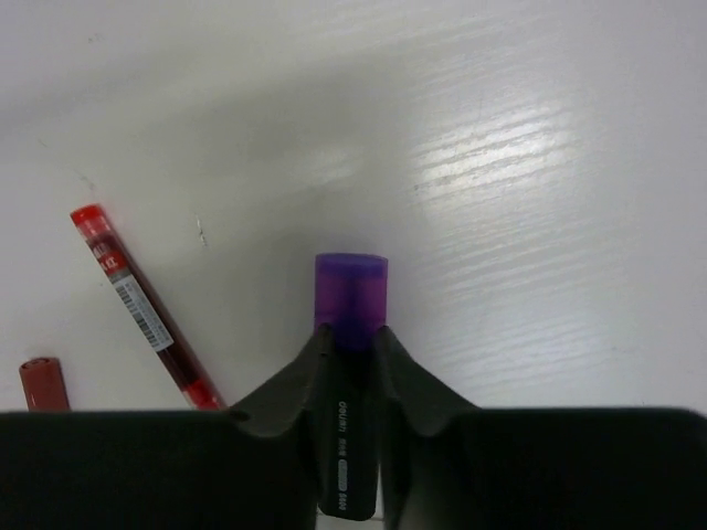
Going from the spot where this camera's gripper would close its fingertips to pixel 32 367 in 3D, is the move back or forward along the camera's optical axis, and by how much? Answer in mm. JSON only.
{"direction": "forward", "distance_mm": 20}

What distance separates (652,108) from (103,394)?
0.759 feet

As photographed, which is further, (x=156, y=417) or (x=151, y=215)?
(x=151, y=215)

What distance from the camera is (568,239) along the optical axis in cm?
15.5

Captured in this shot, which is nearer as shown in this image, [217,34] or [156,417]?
[156,417]

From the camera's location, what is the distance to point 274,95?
0.146m

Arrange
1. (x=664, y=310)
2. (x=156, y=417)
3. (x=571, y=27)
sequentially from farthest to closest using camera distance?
1. (x=664, y=310)
2. (x=571, y=27)
3. (x=156, y=417)

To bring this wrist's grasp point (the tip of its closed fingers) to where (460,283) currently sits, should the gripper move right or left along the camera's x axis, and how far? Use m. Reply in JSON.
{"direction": "right", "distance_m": 0.039}

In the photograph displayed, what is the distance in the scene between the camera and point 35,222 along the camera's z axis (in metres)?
0.160

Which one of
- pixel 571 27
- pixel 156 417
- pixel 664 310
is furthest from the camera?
pixel 664 310

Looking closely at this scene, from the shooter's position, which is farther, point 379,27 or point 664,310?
point 664,310

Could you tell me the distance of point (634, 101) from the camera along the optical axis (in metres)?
0.143

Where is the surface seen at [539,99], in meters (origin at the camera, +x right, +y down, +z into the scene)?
(0.059, -0.057, 0.144)

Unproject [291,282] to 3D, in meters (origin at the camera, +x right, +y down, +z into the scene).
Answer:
(-0.026, 0.004, 0.162)

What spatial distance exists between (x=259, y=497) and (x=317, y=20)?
140 millimetres

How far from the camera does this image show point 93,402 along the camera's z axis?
178 mm

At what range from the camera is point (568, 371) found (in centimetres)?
16.7

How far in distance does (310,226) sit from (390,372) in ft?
0.242

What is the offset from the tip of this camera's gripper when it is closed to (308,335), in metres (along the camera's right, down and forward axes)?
(-0.017, 0.003, 0.018)

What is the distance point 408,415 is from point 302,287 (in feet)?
0.318

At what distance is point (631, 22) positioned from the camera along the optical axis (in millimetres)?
137

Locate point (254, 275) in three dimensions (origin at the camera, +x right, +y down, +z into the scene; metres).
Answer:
(-0.040, 0.002, 0.162)

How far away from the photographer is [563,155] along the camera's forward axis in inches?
5.82

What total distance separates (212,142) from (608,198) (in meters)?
0.139

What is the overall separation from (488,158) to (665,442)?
5.07 inches

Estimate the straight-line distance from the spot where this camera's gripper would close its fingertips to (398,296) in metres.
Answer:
0.024

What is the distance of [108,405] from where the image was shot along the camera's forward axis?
178 millimetres
